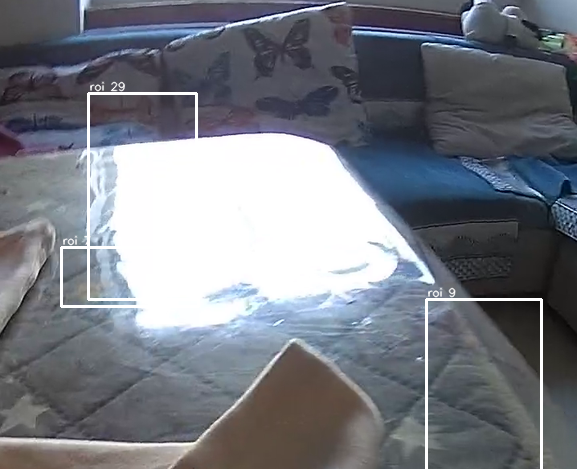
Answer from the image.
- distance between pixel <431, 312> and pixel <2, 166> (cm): 45
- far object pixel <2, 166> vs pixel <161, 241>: pixel <2, 166>
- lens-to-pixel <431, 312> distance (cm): 31
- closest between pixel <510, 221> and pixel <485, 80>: pixel <510, 221>
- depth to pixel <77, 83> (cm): 170
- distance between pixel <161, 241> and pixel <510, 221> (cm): 131
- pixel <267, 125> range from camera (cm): 181
